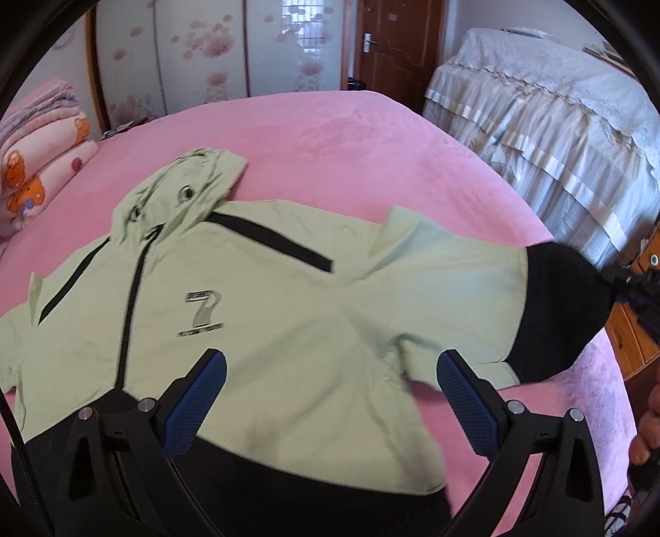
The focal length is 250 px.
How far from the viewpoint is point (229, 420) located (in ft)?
0.575

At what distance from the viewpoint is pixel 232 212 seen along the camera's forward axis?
1.078 feet

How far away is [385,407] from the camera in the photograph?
183 mm

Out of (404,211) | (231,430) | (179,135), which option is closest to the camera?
(231,430)

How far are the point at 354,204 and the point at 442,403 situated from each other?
0.942 feet

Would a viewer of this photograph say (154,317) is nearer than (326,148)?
Yes

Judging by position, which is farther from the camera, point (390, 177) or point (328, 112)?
point (328, 112)

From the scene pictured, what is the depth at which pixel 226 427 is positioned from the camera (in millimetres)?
171

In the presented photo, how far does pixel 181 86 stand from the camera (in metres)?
1.278

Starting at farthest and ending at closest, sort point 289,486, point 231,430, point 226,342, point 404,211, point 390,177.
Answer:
point 390,177, point 404,211, point 226,342, point 231,430, point 289,486

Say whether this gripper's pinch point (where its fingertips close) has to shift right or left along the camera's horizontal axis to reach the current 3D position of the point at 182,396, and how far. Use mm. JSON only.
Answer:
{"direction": "left", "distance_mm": 50}

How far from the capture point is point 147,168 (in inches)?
20.02

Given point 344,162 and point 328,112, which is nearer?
point 344,162

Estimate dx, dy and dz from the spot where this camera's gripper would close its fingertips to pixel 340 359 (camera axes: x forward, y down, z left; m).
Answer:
(0.077, 0.032, -0.010)

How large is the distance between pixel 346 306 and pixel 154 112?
2320 mm

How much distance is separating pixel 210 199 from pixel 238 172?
9.1 cm

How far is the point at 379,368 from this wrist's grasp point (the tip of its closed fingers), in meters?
0.093

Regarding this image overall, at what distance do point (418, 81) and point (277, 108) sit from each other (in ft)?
7.307

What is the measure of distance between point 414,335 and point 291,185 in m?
0.309

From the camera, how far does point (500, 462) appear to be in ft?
0.134

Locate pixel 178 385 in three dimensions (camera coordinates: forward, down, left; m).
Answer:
(0.076, 0.039, 0.055)

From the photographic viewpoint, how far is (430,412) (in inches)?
7.26

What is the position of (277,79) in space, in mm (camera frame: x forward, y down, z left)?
(1434, -1491, 379)

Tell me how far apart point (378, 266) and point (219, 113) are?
1004 mm

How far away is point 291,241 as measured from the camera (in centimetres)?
29.9

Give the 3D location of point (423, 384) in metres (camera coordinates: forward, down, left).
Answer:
(0.201, 0.092, -0.084)

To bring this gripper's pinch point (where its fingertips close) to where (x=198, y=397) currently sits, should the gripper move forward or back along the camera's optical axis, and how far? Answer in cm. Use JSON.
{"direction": "back", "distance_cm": 5.1}
